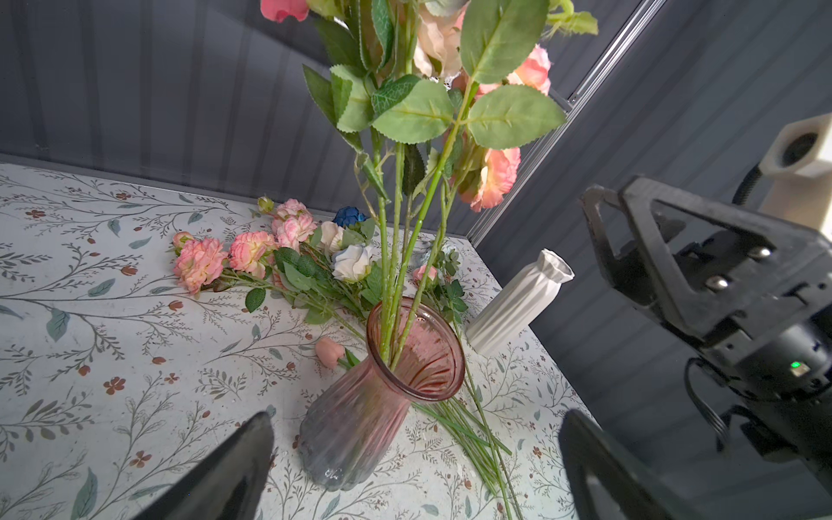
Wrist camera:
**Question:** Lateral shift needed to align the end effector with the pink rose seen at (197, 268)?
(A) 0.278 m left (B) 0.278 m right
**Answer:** A

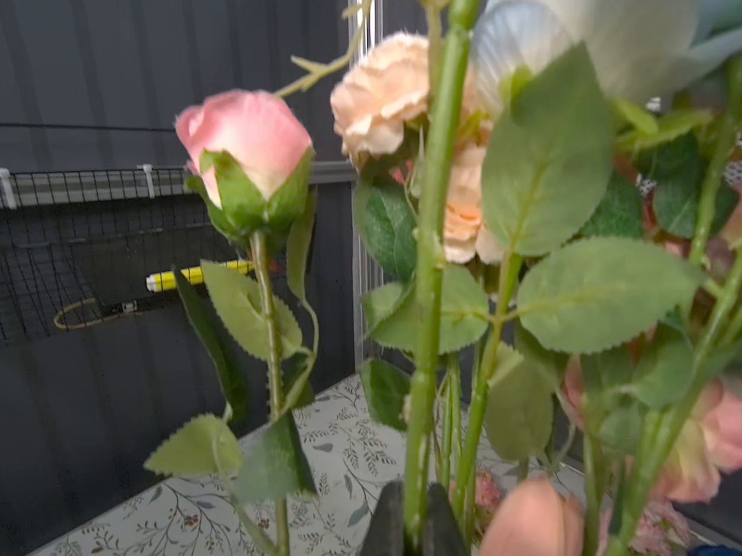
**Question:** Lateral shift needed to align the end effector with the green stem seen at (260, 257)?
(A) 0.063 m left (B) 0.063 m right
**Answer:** A

